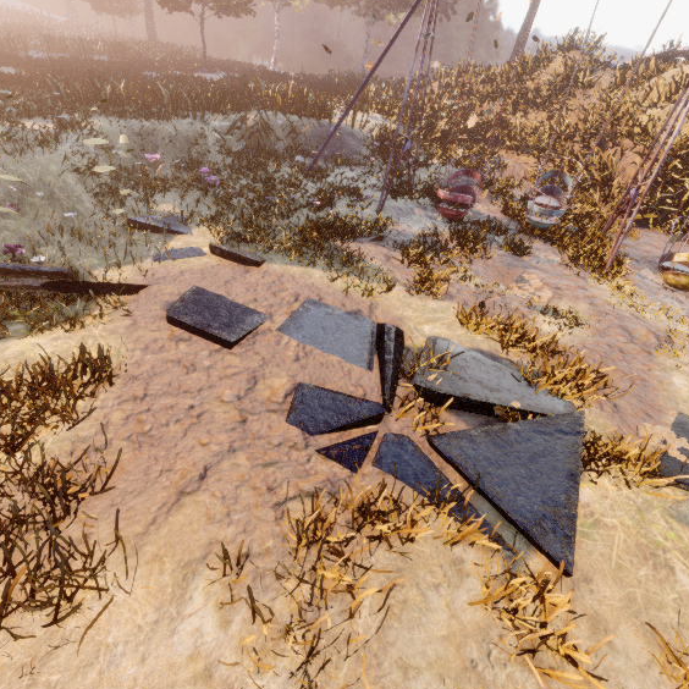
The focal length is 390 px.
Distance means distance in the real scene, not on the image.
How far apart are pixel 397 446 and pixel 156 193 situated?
918 cm

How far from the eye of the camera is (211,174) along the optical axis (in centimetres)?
1263

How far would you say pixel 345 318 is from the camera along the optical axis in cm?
669

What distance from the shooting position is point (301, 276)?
7883 millimetres

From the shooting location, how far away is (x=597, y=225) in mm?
11693

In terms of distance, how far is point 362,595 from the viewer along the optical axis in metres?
2.81

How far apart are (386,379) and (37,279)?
602 centimetres

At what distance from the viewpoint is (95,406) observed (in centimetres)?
476

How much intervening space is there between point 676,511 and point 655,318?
16.4 feet

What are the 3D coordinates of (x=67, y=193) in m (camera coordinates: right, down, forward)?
(-6.15, -3.35, 8.65)

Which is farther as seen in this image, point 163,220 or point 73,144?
point 73,144

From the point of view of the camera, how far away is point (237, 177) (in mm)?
12266

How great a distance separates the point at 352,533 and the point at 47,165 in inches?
394

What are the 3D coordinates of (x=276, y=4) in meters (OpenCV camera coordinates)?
(-7.95, -39.72, 45.58)

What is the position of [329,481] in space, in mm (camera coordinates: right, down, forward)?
(-169, 1484, 4226)

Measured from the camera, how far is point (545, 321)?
7.55 metres

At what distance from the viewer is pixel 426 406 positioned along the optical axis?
5.36 metres

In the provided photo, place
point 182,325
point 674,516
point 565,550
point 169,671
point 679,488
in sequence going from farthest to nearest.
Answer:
point 182,325 → point 679,488 → point 674,516 → point 565,550 → point 169,671

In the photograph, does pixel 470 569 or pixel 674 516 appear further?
pixel 674 516

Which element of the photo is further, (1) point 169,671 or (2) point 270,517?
(2) point 270,517

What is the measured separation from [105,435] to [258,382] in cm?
188

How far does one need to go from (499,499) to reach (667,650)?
164 centimetres

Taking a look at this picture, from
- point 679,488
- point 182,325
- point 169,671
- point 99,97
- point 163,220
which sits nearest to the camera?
point 169,671
